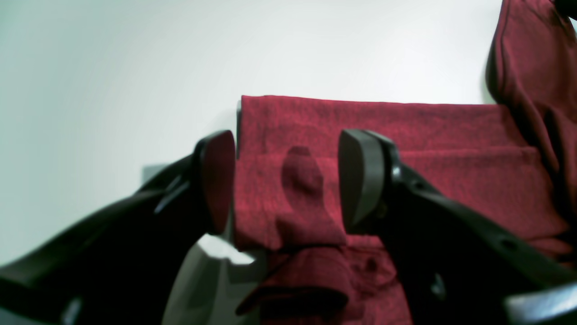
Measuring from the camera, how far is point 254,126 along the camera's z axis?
5.98 inches

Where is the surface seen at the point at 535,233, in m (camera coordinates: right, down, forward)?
(0.170, 0.048, 0.169)

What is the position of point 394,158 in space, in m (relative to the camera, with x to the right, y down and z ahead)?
(0.033, -0.002, 0.079)

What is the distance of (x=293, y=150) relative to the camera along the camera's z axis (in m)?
0.157

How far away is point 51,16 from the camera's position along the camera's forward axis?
0.178 metres

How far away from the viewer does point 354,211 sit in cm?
8.6

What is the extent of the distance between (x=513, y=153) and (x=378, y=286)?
145 millimetres

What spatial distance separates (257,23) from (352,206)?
0.582 feet

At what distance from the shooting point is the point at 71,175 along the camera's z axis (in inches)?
5.83

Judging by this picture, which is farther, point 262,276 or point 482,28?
point 482,28

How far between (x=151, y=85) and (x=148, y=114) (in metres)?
0.024

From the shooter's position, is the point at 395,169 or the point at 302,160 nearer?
the point at 395,169

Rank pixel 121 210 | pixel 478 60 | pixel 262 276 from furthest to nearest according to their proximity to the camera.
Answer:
pixel 478 60 > pixel 262 276 > pixel 121 210

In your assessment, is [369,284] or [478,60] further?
[478,60]

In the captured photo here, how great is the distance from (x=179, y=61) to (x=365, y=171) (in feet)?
0.547

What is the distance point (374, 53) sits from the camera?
20.1 centimetres

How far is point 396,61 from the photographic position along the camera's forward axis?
0.658 feet

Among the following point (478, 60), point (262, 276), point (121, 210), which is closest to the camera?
point (121, 210)

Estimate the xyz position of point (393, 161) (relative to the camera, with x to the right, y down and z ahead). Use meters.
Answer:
(0.032, -0.001, 0.079)

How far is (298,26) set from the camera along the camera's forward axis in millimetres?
201

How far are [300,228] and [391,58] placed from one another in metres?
0.157

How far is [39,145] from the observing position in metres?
0.151

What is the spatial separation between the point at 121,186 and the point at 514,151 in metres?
0.275
